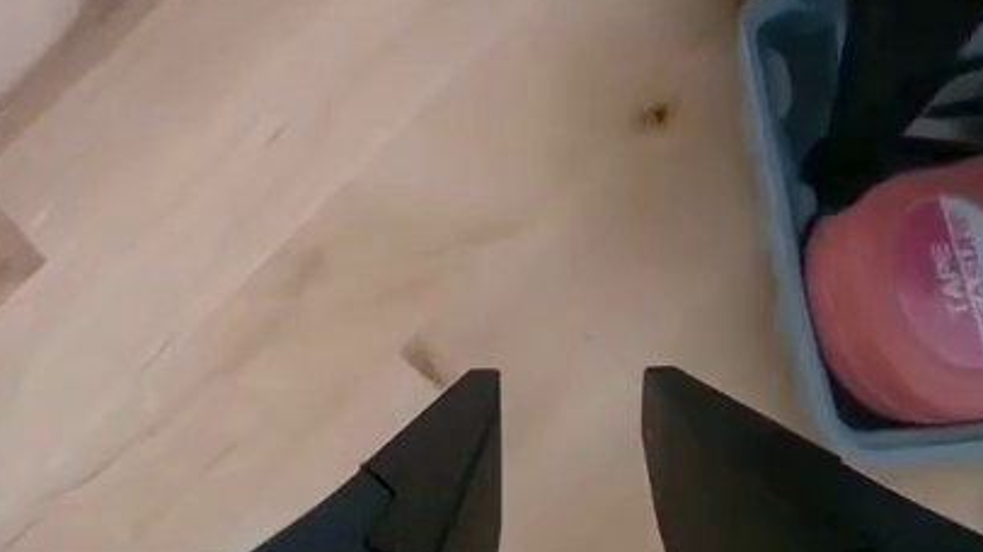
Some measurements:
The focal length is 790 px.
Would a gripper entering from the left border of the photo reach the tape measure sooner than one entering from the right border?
No.
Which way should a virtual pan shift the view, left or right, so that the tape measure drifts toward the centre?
Right.
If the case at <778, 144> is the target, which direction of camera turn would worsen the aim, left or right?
Left.
